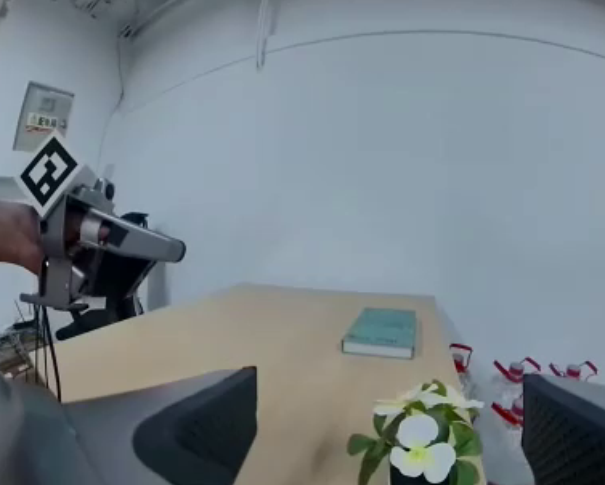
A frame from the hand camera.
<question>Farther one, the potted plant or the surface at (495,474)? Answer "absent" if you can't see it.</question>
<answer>the surface at (495,474)</answer>
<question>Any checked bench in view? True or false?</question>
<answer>false</answer>
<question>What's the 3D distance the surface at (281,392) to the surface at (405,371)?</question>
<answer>24.1 cm</answer>
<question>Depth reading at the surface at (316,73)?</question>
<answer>118.8 cm</answer>
